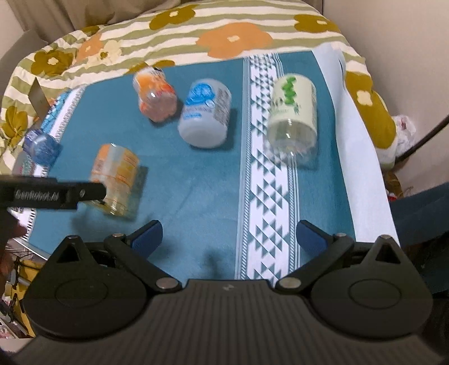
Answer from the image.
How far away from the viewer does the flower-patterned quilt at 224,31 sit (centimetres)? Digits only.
73.0
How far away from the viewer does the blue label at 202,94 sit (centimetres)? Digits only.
24.7
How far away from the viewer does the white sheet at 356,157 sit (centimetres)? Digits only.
19.7
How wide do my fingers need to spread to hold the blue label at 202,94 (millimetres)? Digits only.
38
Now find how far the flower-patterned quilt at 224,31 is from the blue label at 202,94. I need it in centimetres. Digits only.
68.9
